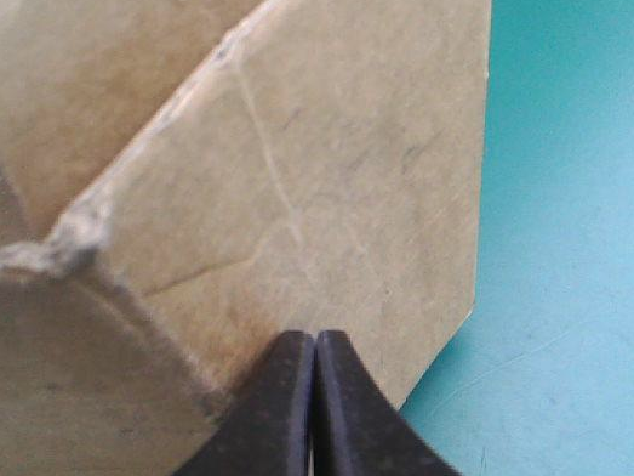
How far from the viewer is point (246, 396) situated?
93 mm

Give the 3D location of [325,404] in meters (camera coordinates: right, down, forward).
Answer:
(0.001, 0.026, 0.093)

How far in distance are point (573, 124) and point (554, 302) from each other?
0.323 feet

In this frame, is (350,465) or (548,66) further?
(548,66)

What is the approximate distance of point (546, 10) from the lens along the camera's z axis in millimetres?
346

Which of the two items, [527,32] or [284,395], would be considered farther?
[527,32]

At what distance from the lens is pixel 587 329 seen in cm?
26.2

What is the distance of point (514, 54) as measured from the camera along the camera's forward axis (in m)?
0.336

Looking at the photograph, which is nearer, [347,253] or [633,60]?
[347,253]

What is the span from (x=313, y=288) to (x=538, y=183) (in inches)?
8.02

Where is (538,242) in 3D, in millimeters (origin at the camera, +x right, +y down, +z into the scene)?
(104, 2, 284)

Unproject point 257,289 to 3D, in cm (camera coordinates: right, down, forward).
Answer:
(-1.1, 1.0, 11.2)

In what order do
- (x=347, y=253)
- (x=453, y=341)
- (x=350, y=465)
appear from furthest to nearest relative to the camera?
1. (x=453, y=341)
2. (x=347, y=253)
3. (x=350, y=465)

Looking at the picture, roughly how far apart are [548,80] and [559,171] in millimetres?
58

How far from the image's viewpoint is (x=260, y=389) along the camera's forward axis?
0.094m

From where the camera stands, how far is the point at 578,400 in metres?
0.250

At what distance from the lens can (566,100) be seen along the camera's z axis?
0.316m

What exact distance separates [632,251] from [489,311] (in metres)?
0.069

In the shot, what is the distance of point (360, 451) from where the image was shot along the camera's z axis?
0.257 feet

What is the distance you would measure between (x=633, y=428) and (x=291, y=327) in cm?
18.2

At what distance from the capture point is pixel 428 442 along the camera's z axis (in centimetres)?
25.4

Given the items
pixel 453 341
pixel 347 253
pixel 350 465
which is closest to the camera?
pixel 350 465

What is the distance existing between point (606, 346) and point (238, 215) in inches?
8.36
